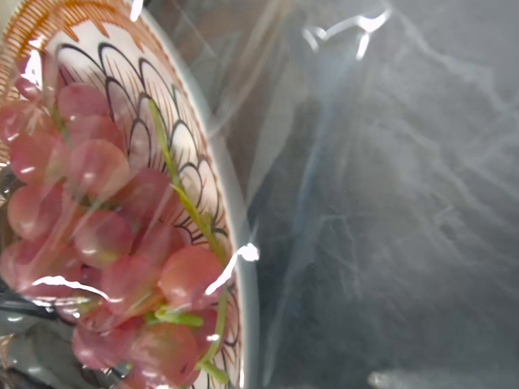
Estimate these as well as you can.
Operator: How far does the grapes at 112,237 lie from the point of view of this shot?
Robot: 10.0 cm
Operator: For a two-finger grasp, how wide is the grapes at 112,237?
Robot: 1.8 cm
